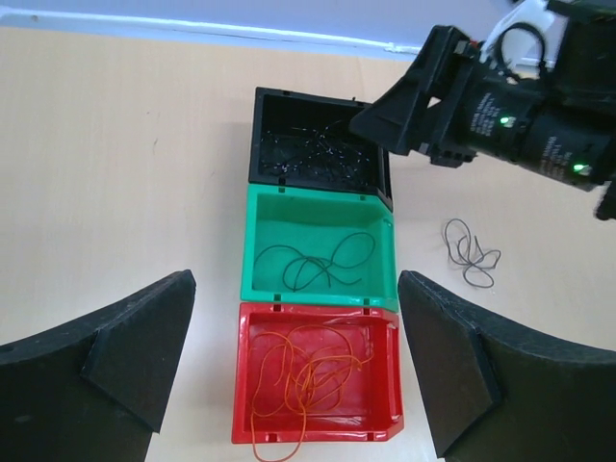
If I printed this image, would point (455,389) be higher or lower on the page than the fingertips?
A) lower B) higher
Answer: A)
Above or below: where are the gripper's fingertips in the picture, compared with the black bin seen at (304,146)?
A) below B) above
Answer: A)
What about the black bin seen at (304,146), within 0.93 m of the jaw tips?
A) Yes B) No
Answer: A)
